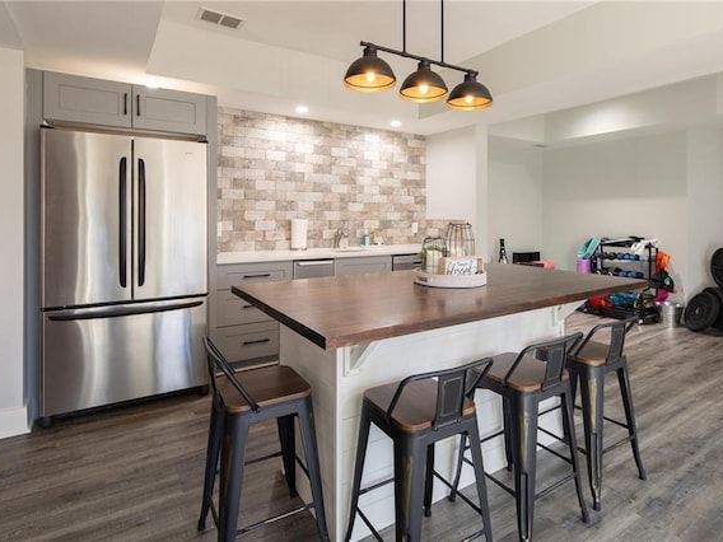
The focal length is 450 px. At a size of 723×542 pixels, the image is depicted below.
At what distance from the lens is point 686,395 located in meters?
3.36

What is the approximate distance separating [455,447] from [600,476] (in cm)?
67

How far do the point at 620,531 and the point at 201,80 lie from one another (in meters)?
4.01

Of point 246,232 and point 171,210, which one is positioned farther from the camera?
point 246,232

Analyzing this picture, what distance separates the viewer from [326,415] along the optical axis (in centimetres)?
187

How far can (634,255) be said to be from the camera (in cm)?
599

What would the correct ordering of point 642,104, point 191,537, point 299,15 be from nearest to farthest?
point 191,537 → point 299,15 → point 642,104

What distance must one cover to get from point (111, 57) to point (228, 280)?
1791 mm

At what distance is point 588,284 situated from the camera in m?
2.37

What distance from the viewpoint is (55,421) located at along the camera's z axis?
3.01 m

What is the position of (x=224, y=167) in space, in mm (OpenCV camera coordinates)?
(-1344, -1021, 4466)

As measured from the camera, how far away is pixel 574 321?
19.3 ft

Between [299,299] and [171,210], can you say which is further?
[171,210]

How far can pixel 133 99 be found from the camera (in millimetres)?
3175

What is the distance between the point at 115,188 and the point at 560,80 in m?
3.37

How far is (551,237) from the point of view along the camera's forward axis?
24.7ft

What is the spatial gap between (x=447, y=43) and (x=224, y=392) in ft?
11.4

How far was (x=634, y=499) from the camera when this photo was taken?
2.12 metres

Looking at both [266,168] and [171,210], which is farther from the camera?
[266,168]

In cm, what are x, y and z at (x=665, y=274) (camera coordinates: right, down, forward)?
(392, 4, 574)

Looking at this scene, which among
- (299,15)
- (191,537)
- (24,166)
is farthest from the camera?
(299,15)

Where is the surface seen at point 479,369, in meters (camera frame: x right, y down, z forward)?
(0.52, 0.44, 1.98)

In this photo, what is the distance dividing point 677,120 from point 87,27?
230 inches
